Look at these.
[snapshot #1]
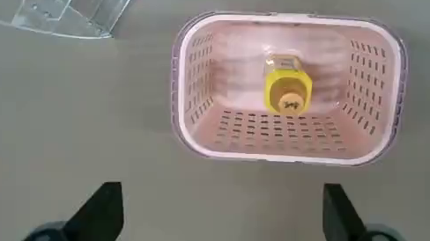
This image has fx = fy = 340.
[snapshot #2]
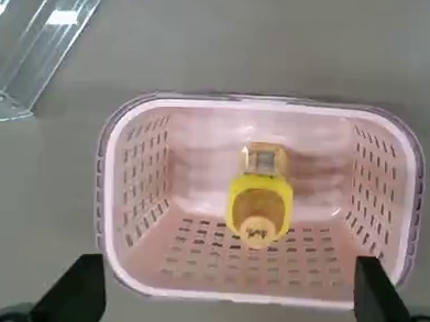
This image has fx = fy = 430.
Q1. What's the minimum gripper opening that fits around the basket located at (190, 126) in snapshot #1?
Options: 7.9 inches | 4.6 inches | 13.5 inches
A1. 7.9 inches

